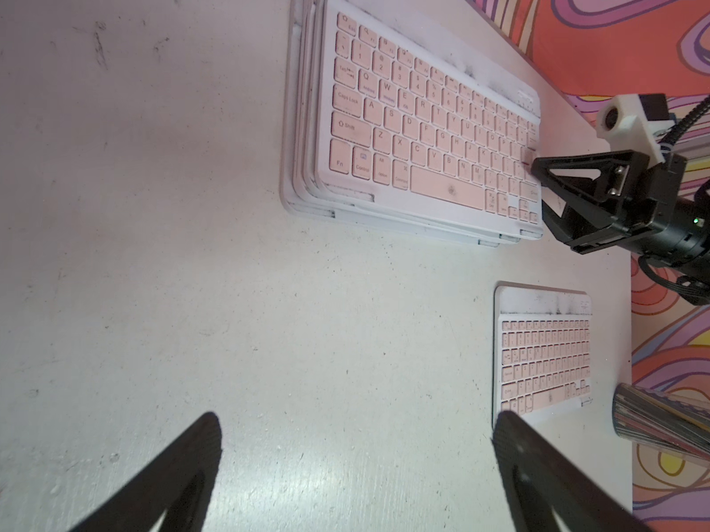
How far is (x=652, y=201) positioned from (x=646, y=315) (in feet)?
1.610

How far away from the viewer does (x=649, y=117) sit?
0.950ft

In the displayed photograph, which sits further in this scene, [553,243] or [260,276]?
[553,243]

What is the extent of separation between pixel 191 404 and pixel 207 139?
14.3 cm

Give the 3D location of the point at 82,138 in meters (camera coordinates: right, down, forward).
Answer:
(-0.134, -0.059, 0.146)

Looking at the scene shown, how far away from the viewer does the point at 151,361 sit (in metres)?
0.158

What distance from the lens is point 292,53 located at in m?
0.204

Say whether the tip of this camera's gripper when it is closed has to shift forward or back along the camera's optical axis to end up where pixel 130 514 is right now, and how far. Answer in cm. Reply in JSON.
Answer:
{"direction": "back", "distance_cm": 3.6}

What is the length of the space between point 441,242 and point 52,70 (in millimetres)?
276

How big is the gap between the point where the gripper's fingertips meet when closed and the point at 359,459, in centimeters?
15.7

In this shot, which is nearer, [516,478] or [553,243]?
[516,478]

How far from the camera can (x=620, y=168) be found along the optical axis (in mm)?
273

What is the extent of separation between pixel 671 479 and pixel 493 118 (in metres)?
0.702

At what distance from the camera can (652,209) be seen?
252 millimetres

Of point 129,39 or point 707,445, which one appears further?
point 707,445

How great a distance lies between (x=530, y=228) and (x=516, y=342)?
12.3 cm

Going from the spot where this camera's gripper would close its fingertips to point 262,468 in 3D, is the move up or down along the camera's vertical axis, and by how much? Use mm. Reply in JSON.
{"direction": "down", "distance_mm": 69}

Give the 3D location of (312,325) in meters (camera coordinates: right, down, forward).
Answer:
(-0.030, 0.039, 0.208)

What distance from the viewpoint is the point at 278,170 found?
19.9 centimetres

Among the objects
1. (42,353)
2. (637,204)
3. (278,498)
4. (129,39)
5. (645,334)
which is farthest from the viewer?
(645,334)

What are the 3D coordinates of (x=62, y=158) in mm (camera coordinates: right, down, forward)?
(-140, -48, 142)

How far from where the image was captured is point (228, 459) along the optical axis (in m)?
0.177

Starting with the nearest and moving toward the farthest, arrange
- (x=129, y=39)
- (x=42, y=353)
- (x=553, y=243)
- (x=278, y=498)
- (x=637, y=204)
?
(x=42, y=353)
(x=129, y=39)
(x=278, y=498)
(x=637, y=204)
(x=553, y=243)

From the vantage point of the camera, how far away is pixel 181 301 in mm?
166

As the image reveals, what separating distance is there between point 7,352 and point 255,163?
144 millimetres

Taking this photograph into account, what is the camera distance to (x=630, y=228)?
265mm

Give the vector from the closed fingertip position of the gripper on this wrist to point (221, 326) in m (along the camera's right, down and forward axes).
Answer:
(-0.080, -0.015, 0.081)
